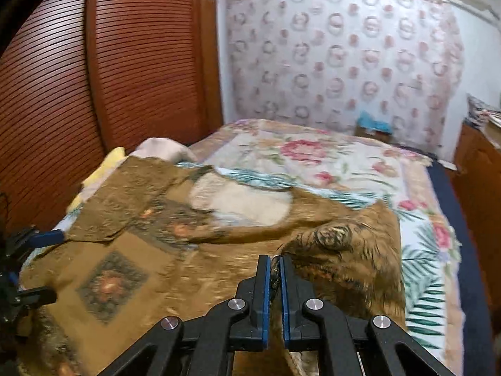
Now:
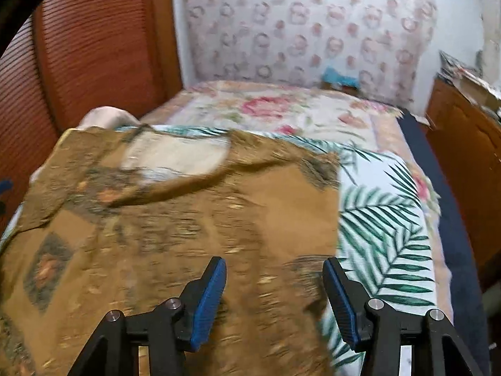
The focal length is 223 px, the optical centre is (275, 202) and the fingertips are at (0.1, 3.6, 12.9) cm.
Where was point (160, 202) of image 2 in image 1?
[237, 244]
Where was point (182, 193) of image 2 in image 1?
[256, 240]
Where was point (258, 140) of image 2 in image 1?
[317, 199]
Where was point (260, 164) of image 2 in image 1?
[320, 222]
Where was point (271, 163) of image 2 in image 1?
[328, 221]
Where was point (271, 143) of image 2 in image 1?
[326, 202]
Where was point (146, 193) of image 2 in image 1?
[224, 236]
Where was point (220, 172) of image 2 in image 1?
[288, 226]
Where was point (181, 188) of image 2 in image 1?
[255, 235]
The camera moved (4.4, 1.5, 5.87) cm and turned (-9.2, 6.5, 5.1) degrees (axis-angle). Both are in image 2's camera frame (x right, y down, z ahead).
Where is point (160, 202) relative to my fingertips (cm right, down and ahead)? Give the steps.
Match in image 1: (237, 244)
Lens distortion: too large to triangulate
Estimated depth ≈ 22.1 cm
Right of the camera ≈ -12.6 cm
Down from the camera ≈ -0.1 cm
From the fingertips = (right, down, depth) - fingertips = (-12.6, -0.1, 22.1) - (0.1, 3.6, 12.9) = (-12.7, -3.7, 9.2) cm
Would the fingertips close on that exact spot? no
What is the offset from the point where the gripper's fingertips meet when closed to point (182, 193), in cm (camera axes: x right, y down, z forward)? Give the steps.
Match in image 1: (256, 240)
Lens distortion: too large to triangulate
Estimated depth ≈ 22.9 cm
Right of the camera ≈ -10.2 cm
Down from the camera ≈ -1.0 cm
From the fingertips = (right, down, depth) - fingertips = (-10.2, -1.0, 22.9) - (0.1, 3.6, 12.9) = (-10.3, -4.6, 10.0) cm
Would the fingertips close on that exact spot? no
